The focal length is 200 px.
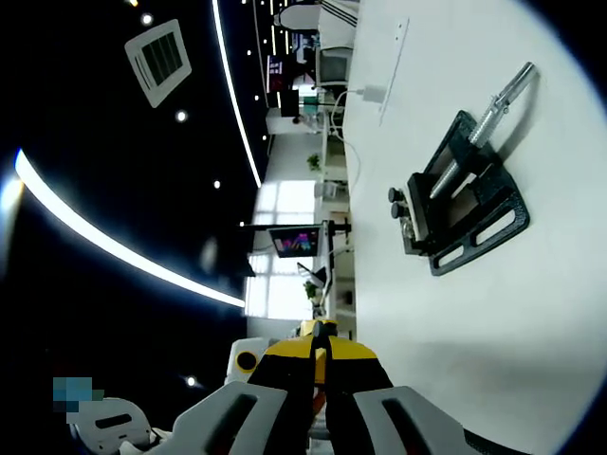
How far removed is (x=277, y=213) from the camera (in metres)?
4.802

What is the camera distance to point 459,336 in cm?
15.2

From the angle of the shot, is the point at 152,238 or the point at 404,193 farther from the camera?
the point at 152,238

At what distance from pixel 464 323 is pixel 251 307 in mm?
4736

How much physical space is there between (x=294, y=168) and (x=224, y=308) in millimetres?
3850

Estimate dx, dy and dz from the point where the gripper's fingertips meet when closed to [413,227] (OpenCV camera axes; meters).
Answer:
(0.104, -0.076, 0.076)

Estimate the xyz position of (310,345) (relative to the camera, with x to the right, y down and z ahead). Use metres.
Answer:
(-0.002, 0.051, 0.090)

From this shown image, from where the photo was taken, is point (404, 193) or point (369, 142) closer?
point (404, 193)

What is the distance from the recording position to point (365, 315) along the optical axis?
21.49 inches

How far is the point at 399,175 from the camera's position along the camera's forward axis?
1.093 feet

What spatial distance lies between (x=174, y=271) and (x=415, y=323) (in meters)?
2.237

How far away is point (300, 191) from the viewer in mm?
4942

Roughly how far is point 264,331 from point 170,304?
2.430 meters

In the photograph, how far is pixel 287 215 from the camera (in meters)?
4.789

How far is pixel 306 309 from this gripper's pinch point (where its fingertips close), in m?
4.459

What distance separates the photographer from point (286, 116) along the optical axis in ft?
10.262

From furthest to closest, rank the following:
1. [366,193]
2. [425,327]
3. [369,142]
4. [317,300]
[317,300], [366,193], [369,142], [425,327]

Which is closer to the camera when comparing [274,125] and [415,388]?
[415,388]

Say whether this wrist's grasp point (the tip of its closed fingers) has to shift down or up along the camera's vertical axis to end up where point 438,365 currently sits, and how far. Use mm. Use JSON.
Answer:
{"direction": "down", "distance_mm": 88}

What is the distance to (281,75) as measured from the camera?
1946 millimetres

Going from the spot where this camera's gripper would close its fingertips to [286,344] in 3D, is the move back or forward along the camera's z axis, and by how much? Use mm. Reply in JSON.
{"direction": "back", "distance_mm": 37}

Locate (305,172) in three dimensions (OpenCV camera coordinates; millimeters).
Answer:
(-214, -1810, 5042)

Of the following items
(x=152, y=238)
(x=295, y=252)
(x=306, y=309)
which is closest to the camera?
(x=295, y=252)

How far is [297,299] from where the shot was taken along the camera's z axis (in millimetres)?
4401

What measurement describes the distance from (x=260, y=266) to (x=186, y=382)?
310.2cm

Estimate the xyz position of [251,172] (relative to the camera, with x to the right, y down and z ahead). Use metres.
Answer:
(-1.490, -1.658, 4.457)

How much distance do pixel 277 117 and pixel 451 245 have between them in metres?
5.453
